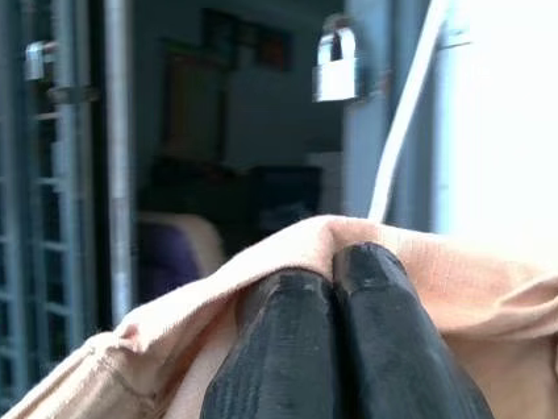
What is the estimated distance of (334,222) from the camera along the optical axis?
105 millimetres

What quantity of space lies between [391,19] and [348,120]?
0.364 feet

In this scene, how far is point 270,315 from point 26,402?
4.9 cm

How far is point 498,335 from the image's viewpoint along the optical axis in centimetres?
10.2

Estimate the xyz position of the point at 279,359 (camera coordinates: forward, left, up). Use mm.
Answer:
(62, 0, -17)

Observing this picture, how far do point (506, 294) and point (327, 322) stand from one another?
5.2cm

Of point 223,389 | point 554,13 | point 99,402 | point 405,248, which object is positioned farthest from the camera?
point 554,13

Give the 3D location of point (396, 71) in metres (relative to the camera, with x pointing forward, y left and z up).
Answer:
(0.555, -0.121, 0.141)

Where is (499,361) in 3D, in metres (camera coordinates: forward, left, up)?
(0.104, -0.044, -0.030)

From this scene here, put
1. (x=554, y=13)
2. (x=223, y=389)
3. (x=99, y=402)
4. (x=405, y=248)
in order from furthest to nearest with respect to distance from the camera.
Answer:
(x=554, y=13) → (x=405, y=248) → (x=99, y=402) → (x=223, y=389)

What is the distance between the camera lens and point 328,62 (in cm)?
58.1

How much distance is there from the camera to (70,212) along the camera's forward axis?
1085mm

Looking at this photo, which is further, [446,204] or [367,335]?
[446,204]

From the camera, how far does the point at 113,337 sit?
8.6cm

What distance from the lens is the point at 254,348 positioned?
6.5 centimetres

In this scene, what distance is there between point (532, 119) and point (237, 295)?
0.511 meters

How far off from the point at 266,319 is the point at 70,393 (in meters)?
0.038

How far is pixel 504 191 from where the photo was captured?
1.770 ft

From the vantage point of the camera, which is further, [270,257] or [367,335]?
[270,257]

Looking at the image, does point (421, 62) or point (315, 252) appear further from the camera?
point (421, 62)

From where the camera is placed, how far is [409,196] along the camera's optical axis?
0.559 meters

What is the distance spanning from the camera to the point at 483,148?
0.550m

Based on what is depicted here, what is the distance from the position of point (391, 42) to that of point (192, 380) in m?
0.523
